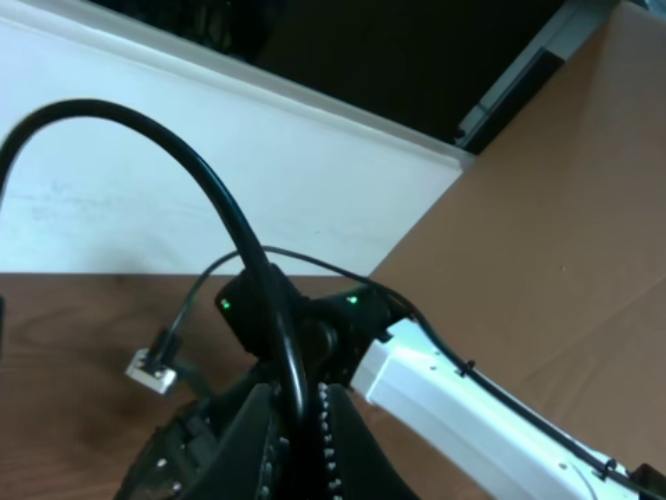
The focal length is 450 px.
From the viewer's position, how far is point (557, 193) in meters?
0.890

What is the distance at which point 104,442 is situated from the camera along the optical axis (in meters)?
0.524

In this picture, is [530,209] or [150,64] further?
[530,209]

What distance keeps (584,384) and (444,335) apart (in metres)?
0.284

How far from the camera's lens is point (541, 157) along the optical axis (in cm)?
91.2

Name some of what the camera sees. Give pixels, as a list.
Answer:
- black cable (132, 114)

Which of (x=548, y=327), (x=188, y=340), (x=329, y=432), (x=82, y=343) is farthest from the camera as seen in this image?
(x=548, y=327)

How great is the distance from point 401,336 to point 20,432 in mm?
446

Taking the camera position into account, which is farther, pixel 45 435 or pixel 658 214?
pixel 658 214

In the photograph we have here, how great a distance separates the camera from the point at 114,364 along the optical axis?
601 mm

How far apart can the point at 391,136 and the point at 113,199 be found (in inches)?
19.19

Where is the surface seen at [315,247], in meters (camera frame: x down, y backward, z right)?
(-0.004, -0.963, -0.039)

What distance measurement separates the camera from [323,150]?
0.759 m

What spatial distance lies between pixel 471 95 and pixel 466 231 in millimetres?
448

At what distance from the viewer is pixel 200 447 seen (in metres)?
0.345

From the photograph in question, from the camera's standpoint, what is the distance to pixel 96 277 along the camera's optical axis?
687mm

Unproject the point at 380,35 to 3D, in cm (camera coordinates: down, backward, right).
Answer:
(-45.6, -96.4, 10.0)

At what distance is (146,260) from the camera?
0.727 metres
